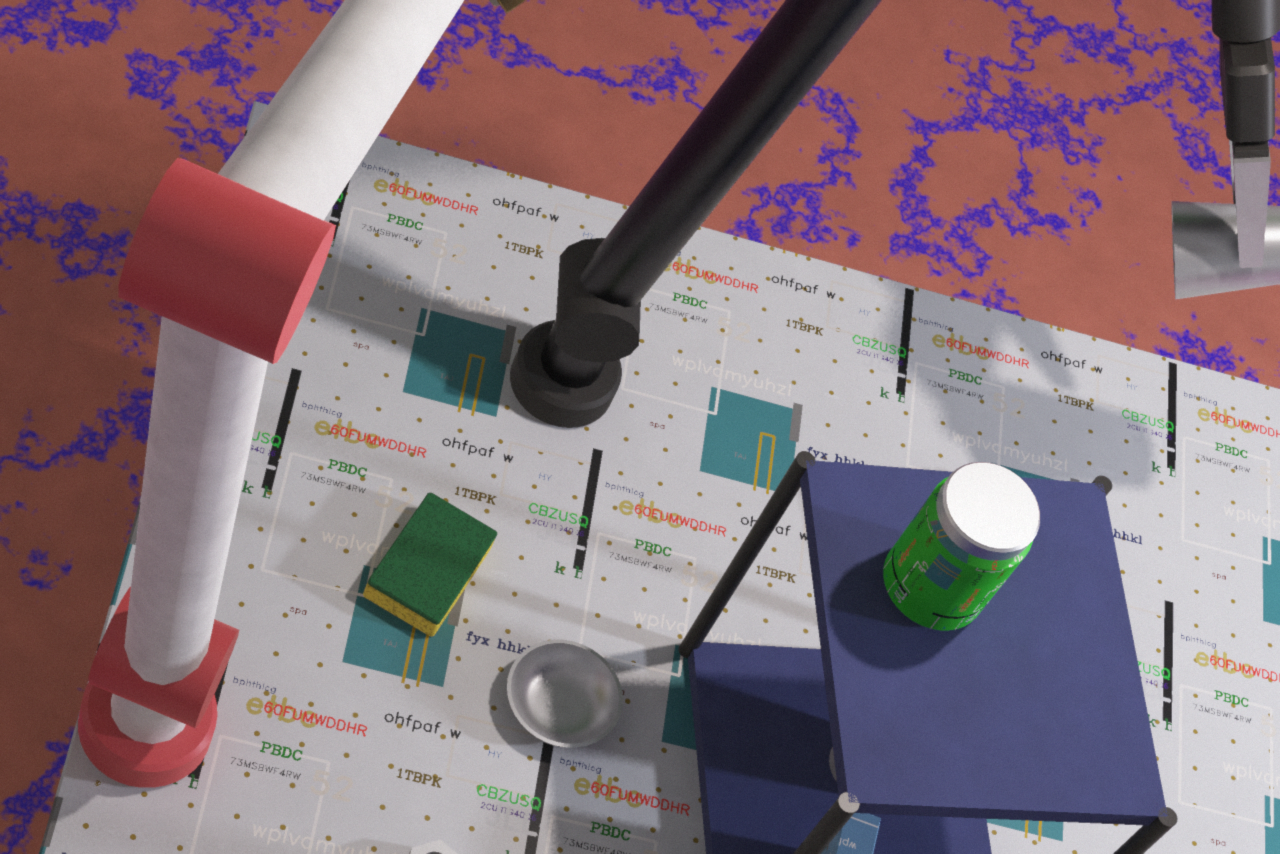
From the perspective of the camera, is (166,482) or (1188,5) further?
(1188,5)

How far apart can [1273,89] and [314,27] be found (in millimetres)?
1566

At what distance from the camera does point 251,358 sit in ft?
4.210

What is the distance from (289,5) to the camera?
312.3cm

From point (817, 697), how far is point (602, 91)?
1331 millimetres

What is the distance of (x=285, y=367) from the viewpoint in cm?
206.8

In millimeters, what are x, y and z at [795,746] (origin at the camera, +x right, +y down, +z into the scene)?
(119, 244, 1993)

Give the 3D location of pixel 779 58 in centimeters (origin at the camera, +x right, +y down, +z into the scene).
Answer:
(9.4, -24.9, 176.0)

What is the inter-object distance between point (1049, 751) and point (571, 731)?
1.314ft

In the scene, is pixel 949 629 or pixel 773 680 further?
pixel 773 680

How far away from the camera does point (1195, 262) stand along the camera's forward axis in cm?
192.0

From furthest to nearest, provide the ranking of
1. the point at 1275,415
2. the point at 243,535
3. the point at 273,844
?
the point at 1275,415
the point at 243,535
the point at 273,844

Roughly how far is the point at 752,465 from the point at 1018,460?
24.3 cm

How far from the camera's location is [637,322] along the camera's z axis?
2007mm

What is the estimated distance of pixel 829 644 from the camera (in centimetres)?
172.1

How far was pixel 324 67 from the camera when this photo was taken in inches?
53.05

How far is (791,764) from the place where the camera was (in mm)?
1984
